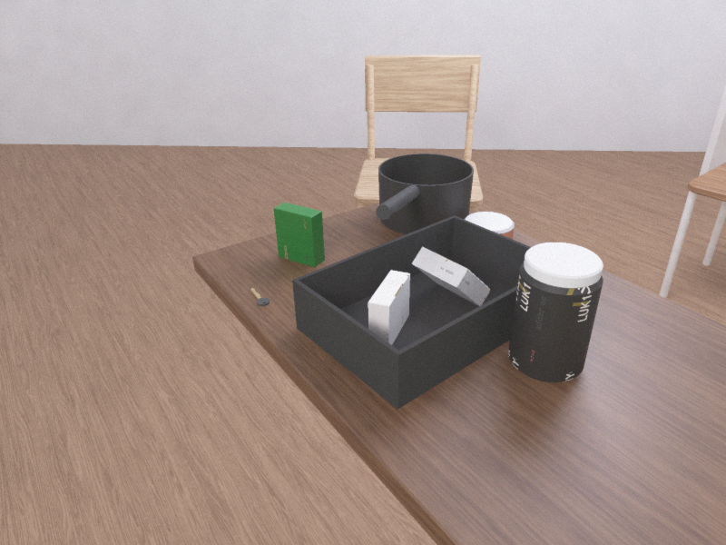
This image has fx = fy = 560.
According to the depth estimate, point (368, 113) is two hundred thirteen centimetres from the camera.
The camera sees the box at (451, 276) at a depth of seventy-three centimetres.
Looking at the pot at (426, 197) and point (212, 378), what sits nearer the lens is the pot at (426, 197).
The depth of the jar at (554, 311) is fifty-nine centimetres.
